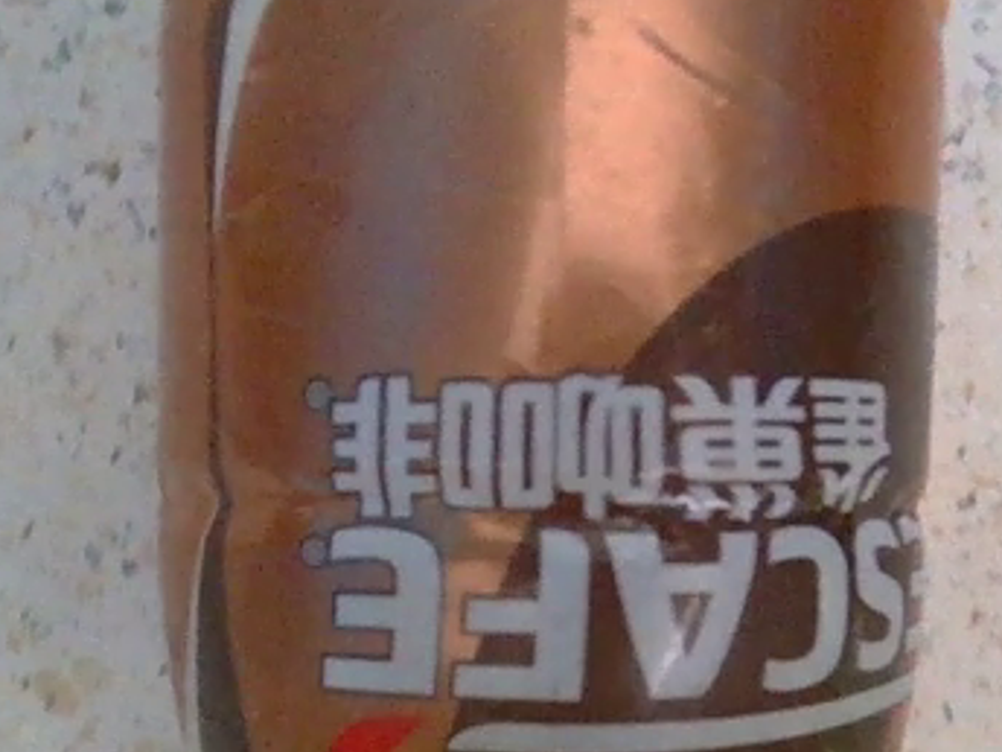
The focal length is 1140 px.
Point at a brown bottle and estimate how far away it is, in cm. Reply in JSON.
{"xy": [554, 126], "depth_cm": 6.2}
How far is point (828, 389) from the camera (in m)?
0.066
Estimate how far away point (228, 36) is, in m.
0.067
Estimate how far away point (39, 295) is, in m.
0.122
